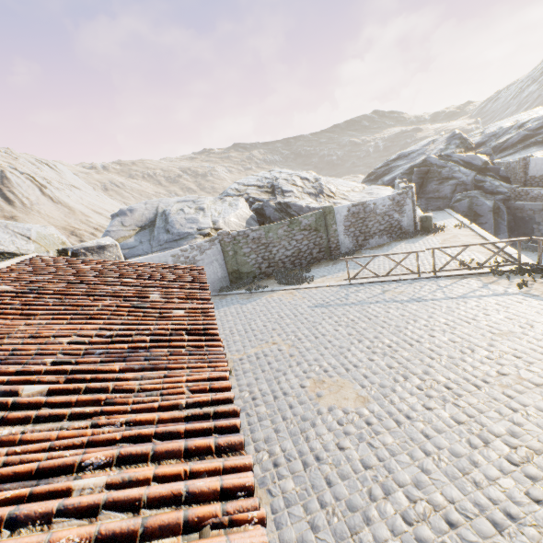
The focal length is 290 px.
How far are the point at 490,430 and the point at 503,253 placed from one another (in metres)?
10.6

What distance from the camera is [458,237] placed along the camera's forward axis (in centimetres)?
1653

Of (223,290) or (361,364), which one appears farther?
(223,290)

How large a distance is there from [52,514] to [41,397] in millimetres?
1256

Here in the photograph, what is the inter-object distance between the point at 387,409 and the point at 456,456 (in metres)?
1.43

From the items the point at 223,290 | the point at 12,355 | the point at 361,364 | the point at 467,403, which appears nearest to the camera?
the point at 12,355

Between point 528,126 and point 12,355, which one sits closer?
point 12,355

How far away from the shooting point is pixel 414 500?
4.50 metres

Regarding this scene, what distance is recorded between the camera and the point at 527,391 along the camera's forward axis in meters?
5.84

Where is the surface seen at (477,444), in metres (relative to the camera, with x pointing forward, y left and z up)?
(5.08, -3.56, -2.97)

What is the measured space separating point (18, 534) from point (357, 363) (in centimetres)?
736

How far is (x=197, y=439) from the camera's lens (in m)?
2.28

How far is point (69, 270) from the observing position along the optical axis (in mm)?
6616

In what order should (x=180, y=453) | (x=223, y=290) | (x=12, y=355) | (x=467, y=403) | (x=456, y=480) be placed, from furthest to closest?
(x=223, y=290), (x=467, y=403), (x=456, y=480), (x=12, y=355), (x=180, y=453)

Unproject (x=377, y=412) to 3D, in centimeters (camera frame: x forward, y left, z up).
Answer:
(620, -224, -295)

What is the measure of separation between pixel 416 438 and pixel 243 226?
51.1 ft

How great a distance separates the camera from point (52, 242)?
1558 centimetres

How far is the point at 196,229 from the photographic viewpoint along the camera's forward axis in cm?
1718

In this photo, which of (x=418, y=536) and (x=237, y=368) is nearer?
(x=418, y=536)

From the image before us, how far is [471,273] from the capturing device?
454 inches

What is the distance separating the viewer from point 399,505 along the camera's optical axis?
447 centimetres

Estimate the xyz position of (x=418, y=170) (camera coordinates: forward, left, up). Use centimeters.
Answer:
(2679, -1364, 939)

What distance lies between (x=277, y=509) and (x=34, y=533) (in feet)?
14.0
